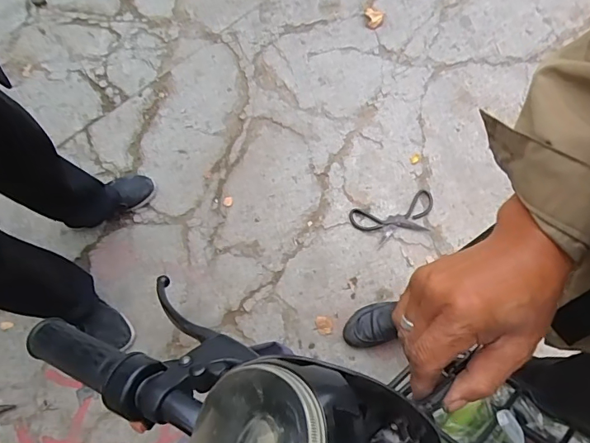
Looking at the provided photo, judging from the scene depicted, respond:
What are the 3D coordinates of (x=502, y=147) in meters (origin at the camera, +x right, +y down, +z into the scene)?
(0.151, -0.053, 0.337)

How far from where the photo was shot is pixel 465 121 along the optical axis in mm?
1371

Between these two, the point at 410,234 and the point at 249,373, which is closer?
the point at 249,373

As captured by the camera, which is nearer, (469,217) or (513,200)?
(513,200)

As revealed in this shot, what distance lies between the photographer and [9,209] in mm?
1255

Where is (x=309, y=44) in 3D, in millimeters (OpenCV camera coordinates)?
(44, -556, 1484)

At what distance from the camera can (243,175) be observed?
4.343 feet

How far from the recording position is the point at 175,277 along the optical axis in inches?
47.64

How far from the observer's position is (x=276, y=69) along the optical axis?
145.5cm

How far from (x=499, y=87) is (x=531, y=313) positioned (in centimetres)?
130.1

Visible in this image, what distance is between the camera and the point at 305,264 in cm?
123.4

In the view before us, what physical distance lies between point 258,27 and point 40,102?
27.51 inches

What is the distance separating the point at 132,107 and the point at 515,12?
50.05 inches

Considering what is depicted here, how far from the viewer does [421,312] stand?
1.036ft

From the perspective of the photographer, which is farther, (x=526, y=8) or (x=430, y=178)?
(x=526, y=8)

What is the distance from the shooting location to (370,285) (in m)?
1.212

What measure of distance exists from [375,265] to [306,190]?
0.288m

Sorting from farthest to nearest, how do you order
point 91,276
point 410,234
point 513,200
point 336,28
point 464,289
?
point 336,28 > point 410,234 > point 91,276 > point 513,200 > point 464,289

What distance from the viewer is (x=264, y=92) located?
56.03 inches

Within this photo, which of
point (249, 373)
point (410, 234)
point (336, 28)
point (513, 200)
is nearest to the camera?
point (249, 373)

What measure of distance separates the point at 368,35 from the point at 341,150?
1.384 feet

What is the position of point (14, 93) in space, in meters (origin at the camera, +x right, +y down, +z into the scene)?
(-0.824, -0.372, 1.362)

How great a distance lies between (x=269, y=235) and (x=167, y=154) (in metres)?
0.388
